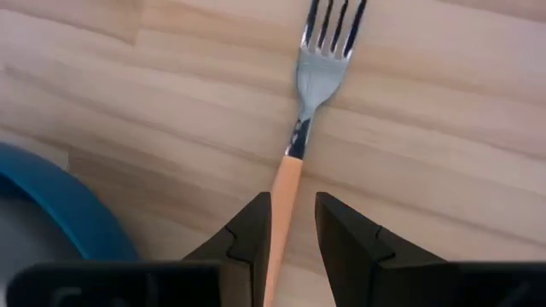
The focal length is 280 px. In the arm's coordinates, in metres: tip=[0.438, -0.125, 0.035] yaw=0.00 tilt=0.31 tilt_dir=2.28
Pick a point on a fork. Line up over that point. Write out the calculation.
Fork: pixel (322, 60)
Spot straight below the gripper: (306, 183)
Gap right in the image ≈ 0.007 m
Gap up in the image ≈ 0.062 m
Image right, in the arm's axes = (cos(yaw), sin(yaw)) = (cos(0.00), sin(0.00)) = (1.000, 0.000)
Image up, in the arm's axes = (-sin(yaw), cos(yaw)) = (0.000, 1.000)
Move = gap right × image right + gap up × image up = 0.007 × (1.000, 0.000) + 0.062 × (0.000, 1.000) = (0.007, 0.062) m
New position = tip + move = (0.438, -0.125) + (0.007, 0.062) = (0.445, -0.063) m
Distance to move = √(0.007² + 0.062²) = 0.062 m
Already lined up (within 0.02 m)? 0.062 ≥ 0.02, so no
